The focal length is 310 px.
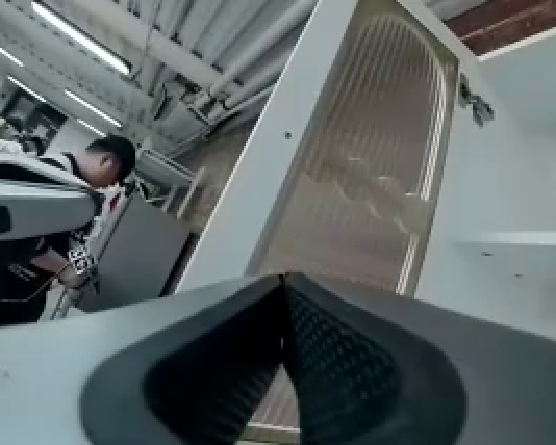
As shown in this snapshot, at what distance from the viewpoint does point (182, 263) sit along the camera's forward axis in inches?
98.37

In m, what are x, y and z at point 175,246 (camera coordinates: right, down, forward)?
(-0.788, 0.205, 2.474)

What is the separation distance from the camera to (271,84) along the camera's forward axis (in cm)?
195.3

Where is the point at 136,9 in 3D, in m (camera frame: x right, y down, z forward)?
(-1.362, -1.882, 2.319)

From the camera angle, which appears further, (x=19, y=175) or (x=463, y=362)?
(x=19, y=175)

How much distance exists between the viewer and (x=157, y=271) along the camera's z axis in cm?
240.1

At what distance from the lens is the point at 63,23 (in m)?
2.253

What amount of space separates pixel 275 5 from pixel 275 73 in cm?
49.3

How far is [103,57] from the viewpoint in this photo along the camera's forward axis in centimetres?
261.3

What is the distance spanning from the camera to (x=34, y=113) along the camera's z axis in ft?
13.149

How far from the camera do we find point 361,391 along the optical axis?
0.282 feet

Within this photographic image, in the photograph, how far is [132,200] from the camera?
2.282 meters

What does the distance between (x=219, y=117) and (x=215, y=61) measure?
0.563m

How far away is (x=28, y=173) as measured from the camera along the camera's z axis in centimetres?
19.9

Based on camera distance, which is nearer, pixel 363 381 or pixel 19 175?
pixel 363 381

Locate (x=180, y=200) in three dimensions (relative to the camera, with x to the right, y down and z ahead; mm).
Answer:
(-1099, -217, 3515)

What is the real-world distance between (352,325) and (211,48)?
2.992 metres

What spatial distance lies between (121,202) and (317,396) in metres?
2.467

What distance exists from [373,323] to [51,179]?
0.738 feet

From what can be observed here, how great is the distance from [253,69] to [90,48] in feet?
6.018
